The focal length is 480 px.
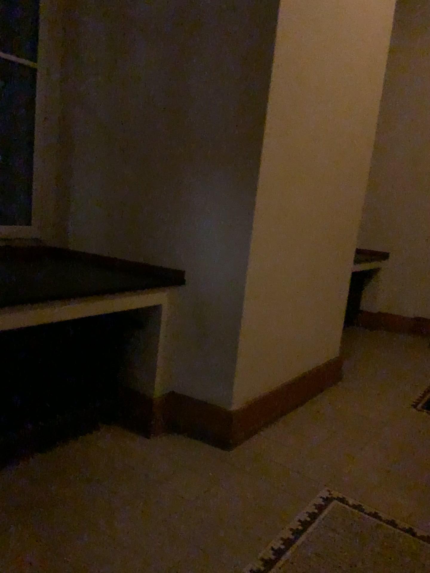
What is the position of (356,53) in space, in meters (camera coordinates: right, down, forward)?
(0.96, -1.53, 3.21)

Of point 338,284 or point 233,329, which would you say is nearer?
point 233,329

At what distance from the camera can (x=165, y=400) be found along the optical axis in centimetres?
277

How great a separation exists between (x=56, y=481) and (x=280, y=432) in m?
1.34

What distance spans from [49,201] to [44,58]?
0.86 m

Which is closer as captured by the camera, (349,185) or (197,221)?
(197,221)

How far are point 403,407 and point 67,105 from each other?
3.11 meters

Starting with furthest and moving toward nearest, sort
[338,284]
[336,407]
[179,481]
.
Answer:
[338,284], [336,407], [179,481]

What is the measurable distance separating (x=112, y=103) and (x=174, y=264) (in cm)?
103

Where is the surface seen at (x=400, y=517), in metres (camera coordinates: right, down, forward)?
(0.87, 1.10, 2.21)

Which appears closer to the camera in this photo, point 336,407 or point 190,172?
point 190,172

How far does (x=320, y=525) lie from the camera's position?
2098mm

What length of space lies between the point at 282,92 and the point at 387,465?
7.00ft

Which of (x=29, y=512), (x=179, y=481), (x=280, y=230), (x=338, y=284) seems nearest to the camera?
(x=29, y=512)

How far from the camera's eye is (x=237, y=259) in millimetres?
2561

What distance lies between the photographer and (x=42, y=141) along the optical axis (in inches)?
117

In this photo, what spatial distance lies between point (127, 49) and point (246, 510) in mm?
2523

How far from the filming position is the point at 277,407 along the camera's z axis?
10.2ft

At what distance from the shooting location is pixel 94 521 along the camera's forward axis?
196cm

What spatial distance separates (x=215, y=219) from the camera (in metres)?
2.60

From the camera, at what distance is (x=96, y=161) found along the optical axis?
2.92 metres

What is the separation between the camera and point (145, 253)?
283 centimetres

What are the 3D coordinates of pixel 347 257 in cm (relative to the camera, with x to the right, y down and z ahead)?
(107, -18, 383)
